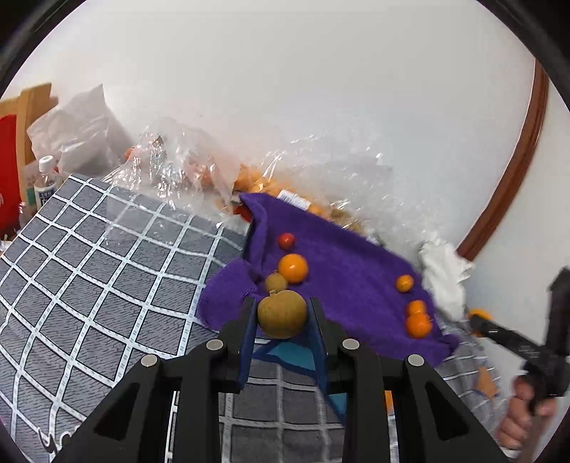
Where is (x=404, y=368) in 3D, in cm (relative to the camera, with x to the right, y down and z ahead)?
(4.5, 4.5, 6.2)

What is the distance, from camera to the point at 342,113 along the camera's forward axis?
0.383 m

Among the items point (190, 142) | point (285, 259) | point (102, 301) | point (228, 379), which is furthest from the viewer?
point (190, 142)

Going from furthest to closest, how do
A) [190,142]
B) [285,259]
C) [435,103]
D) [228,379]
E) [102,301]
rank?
[435,103]
[190,142]
[285,259]
[102,301]
[228,379]

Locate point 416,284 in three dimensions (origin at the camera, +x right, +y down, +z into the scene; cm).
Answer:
(25.6, 6.9, 35.7)

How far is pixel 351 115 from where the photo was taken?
0.385 meters

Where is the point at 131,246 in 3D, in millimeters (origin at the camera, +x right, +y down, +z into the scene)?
(-160, -1, 194)

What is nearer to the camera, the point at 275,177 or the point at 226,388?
the point at 226,388

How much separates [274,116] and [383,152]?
0.254 metres

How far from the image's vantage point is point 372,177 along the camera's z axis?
0.441 meters

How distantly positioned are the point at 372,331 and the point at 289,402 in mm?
112

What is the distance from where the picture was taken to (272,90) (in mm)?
355

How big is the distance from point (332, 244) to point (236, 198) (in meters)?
0.184

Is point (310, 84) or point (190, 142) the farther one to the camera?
point (310, 84)

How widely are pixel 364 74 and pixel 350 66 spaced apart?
3.7cm

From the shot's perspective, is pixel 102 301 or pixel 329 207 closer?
pixel 102 301

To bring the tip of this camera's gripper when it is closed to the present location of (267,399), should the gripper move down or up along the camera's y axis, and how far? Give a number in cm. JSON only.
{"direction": "down", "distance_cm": 8.6}

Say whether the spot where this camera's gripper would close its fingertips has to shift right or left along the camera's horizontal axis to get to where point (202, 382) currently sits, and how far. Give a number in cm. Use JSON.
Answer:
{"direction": "left", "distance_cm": 2.5}

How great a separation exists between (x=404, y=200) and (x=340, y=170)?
0.554 ft

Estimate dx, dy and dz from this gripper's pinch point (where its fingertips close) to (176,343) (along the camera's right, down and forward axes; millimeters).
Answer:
(-83, 41, 16)

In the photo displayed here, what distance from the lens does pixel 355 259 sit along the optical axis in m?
0.370

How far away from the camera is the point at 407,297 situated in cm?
34.7

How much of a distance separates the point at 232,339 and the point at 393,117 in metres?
0.518

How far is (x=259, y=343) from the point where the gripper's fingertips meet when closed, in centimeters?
7.7

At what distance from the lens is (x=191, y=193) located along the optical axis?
276 mm

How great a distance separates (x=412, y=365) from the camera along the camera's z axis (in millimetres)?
61

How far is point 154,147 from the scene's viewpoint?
254 millimetres
